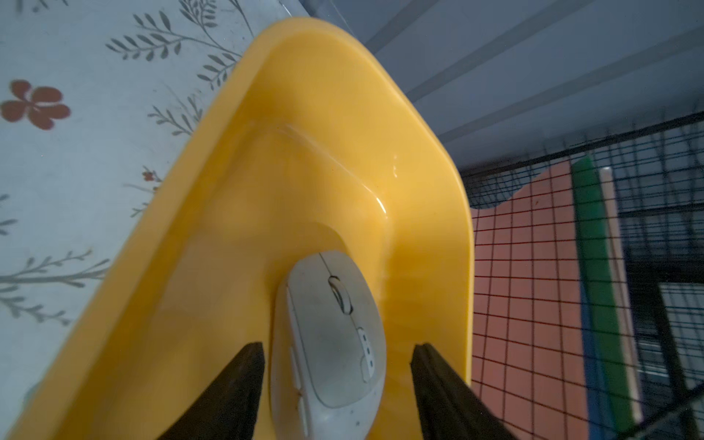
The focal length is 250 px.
[request] How much distance separates the camera from the white mouse near (331, 304), in m? Tell me briefly.
[reply] Depth: 0.114 m.
[request] Estimate, in the real 3D scene, the distance from the yellow storage box near (304, 171) to point (605, 314). In m, please. Tell me briefly.
[reply] About 0.196 m, straight-line.
[request] hey which is further back, the yellow storage box near (304, 171) or point (146, 142)
Tell me briefly.
[reply] The yellow storage box near (304, 171), I'd say.
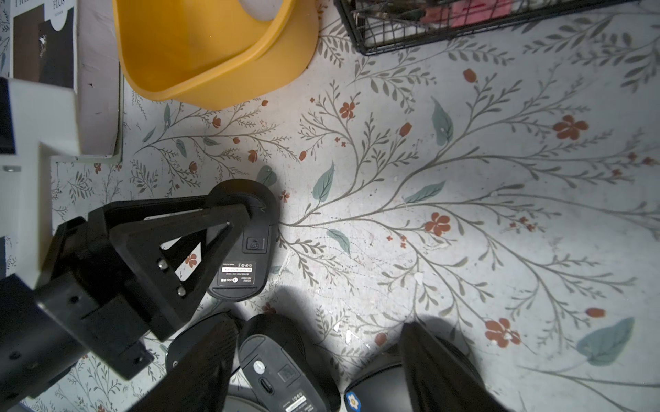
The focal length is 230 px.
[request] How much distance separates the camera from the black mouse near (245, 263), in m? Tell me briefly.
[reply] Depth: 0.193 m.
[request] Estimate, in the real 3D scene, the distance from point (439, 221) to the black mouse near (245, 263). In m, please. Tell me briefly.
[reply] About 0.155 m, straight-line.
[request] hey which is further back, point (161, 87) or point (439, 221)
Tell me briefly.
[reply] Point (161, 87), I'd say.
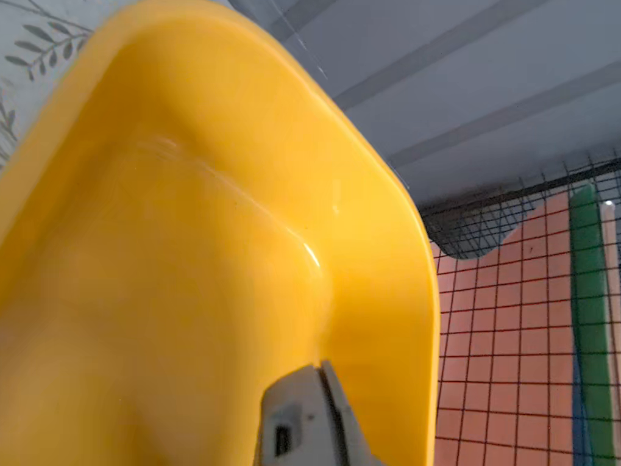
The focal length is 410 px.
[request] How much distance separates the camera from the storage box near (209, 97), in m? Tell me briefly.
[reply] Depth: 0.146 m.
[request] Estimate, in the real 3D scene, the distance from point (508, 160) to the storage box near (209, 97). In m, please. Tell me briefly.
[reply] About 0.192 m, straight-line.
[request] hey which is further back, point (198, 379) or point (502, 7)
Tell me briefly.
[reply] Point (502, 7), I'd say.
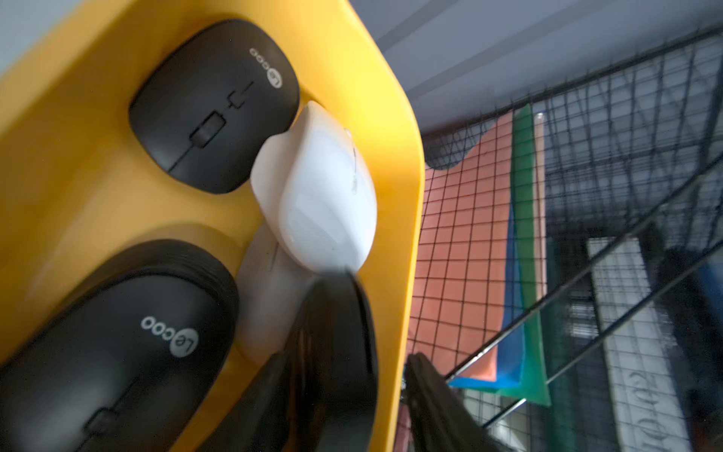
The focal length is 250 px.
[request] How much distance separates the camera from the yellow storage box near (402, 156), in m? Tell me briefly.
[reply] Depth: 0.183 m.
[request] Estimate, in the real 3D scene, the distance from point (266, 393) to the white mouse near (320, 196). In m, please. Tell me briefly.
[reply] About 0.064 m, straight-line.
[request] hey which is further back, point (159, 353) or point (238, 319)
Tell me briefly.
[reply] Point (238, 319), I'd say.
